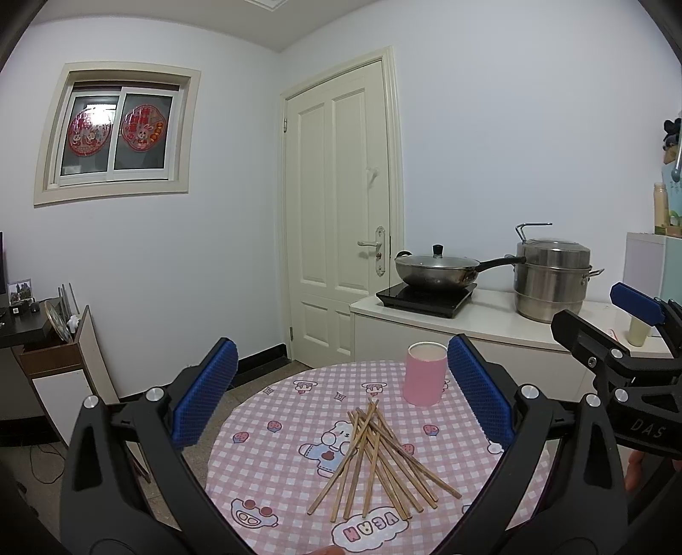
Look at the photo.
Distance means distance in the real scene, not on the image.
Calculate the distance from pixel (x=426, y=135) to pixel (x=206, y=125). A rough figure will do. ~134 centimetres
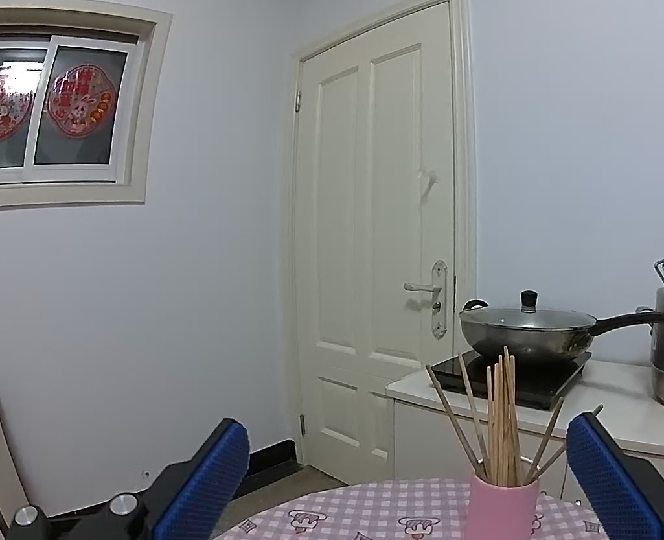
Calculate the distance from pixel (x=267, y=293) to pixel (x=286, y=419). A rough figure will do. ~65 centimetres
